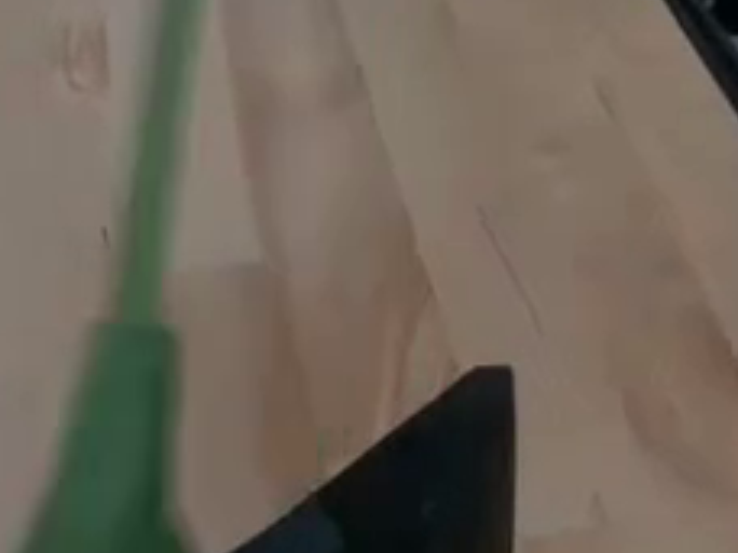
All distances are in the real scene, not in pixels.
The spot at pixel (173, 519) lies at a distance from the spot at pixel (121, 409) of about 39 mm.
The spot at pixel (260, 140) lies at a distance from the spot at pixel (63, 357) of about 109 mm.
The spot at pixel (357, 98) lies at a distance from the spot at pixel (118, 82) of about 87 mm.
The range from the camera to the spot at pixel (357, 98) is 415 mm.
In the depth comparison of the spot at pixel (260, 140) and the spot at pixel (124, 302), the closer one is the spot at pixel (124, 302).
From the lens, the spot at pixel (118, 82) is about 411 mm away.
